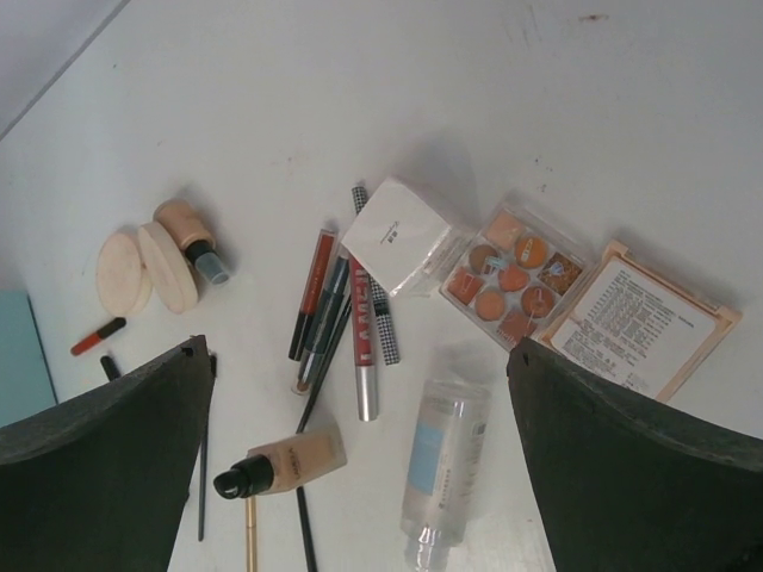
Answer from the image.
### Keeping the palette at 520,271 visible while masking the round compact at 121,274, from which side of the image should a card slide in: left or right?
left

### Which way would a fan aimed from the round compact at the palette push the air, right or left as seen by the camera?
right

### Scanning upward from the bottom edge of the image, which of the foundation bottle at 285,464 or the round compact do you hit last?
the round compact

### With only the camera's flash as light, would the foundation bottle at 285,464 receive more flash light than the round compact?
yes

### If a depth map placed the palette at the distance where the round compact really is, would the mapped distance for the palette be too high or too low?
too high

